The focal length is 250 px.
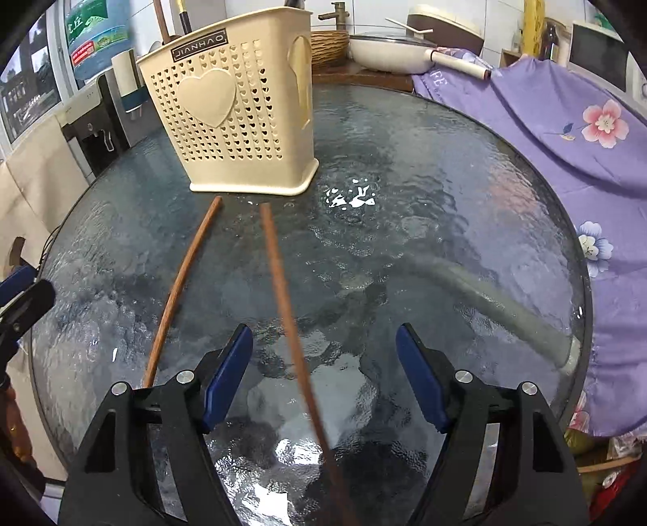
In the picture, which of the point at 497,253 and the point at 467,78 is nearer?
the point at 497,253

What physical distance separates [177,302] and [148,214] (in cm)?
14.0

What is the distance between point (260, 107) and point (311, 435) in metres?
0.208

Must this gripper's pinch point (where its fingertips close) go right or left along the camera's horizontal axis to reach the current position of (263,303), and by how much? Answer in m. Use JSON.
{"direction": "left", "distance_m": 0.038}

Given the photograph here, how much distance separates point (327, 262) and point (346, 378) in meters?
0.077

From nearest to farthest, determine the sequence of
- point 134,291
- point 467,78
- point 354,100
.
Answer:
point 134,291, point 354,100, point 467,78

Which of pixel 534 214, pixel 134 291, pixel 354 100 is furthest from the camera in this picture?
pixel 354 100

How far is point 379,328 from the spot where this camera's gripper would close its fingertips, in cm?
3.3

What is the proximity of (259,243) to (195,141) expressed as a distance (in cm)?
11.5

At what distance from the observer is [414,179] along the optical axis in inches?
8.75

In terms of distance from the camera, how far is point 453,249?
168mm

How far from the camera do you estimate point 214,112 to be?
0.154 metres

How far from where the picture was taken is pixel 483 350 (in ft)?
0.396

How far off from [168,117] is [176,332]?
0.181 metres

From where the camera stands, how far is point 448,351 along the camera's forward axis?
124 mm

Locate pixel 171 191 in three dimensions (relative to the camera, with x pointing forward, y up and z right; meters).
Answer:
(0.243, 0.080, -0.176)

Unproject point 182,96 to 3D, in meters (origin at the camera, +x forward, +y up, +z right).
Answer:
(0.142, 0.130, -0.111)

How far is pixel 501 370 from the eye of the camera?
4.36 inches

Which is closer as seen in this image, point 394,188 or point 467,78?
point 394,188

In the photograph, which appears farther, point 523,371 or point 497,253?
point 497,253

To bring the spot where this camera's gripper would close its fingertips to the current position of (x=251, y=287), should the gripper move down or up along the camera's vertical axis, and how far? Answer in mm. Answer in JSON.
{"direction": "up", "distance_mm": 19}

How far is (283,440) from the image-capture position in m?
0.101

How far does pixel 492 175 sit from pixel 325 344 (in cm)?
26.3

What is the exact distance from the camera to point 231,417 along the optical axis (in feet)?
0.355

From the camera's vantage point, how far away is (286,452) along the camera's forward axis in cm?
9.7

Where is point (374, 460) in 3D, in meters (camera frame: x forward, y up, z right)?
(0.092, -0.098, 0.025)

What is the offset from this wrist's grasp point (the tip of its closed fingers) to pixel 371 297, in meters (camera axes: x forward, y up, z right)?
(0.021, 0.014, 0.029)
